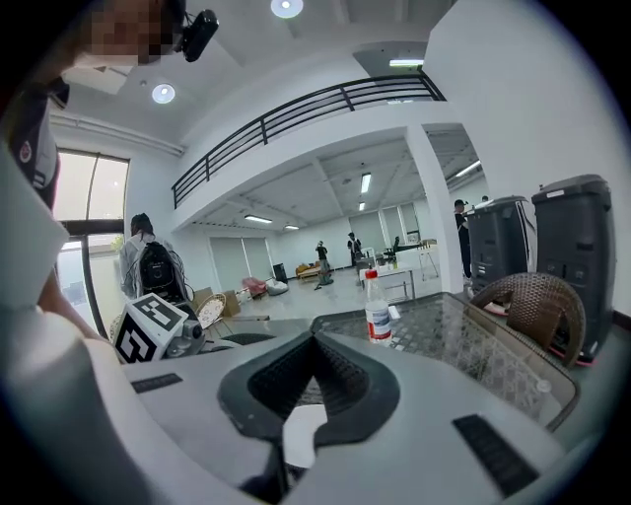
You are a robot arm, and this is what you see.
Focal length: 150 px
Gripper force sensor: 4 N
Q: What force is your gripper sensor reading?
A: 4 N
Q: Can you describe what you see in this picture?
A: I see a bright, white-walled room with a railed upper level, several people, a glass-topped table with a bottle on it, a woven chair and large black cases on the right.
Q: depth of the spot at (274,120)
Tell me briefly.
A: Depth: 1.94 m.
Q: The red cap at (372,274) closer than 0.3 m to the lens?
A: No
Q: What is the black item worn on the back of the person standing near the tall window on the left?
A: A backpack
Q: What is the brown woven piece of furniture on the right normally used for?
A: Sitting on
